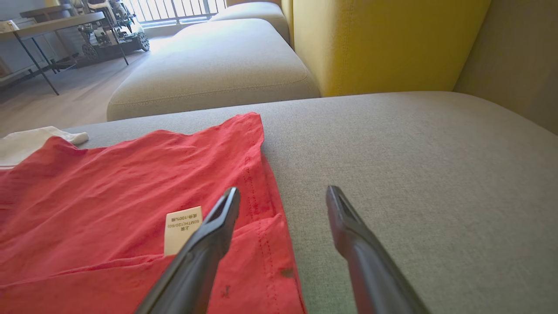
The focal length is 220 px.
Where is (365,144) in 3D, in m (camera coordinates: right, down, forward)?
(0.099, -0.034, 0.246)

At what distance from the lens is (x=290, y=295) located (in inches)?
4.99

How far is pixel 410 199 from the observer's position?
186 millimetres

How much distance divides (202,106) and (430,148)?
1.647 feet

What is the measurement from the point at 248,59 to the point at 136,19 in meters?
3.256

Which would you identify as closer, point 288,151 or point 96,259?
point 96,259

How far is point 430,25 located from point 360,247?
0.557 metres

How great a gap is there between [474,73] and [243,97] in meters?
0.549

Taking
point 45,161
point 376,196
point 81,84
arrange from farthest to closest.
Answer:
point 81,84 > point 45,161 > point 376,196

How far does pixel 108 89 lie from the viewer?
1.627 m

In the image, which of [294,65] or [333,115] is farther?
[294,65]

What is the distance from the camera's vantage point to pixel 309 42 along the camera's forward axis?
0.773 metres

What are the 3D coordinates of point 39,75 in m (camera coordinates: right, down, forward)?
(-2.498, -1.037, 2.104)

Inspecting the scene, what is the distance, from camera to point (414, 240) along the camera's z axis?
0.160 m

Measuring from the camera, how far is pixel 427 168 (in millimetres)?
215

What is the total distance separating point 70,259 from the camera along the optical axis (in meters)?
0.154

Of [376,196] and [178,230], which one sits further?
[376,196]

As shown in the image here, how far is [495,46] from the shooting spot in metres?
0.421

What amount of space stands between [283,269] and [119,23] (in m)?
3.260

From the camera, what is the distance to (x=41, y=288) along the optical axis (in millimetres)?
133

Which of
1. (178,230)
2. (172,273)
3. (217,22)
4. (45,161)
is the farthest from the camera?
(217,22)

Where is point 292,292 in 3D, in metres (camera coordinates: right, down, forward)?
(0.008, 0.070, 0.127)

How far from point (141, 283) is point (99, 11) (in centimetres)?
314.1
